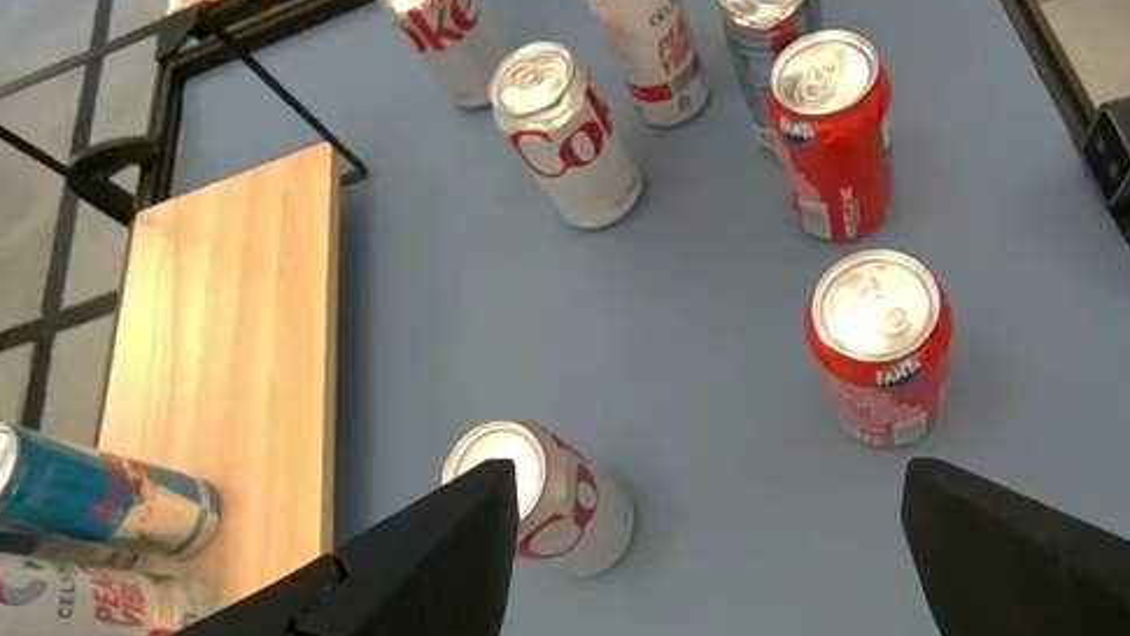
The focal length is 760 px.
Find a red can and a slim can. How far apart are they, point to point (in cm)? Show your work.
Red can: at (828, 85), depth ≈ 38.3 cm
Slim can: at (31, 483), depth ≈ 37.3 cm
Gap in the image plane ≈ 44.9 cm
Depth gap = 38.3 − 37.3 = 1.0 cm
Total distance = √(gap in the image plane² + depth gap²) = √(44.9² + 1.0²) = 44.9 cm
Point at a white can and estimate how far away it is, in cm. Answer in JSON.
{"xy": [553, 117], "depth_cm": 44.5}
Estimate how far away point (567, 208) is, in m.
0.52
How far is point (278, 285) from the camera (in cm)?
55.3
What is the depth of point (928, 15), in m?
0.52
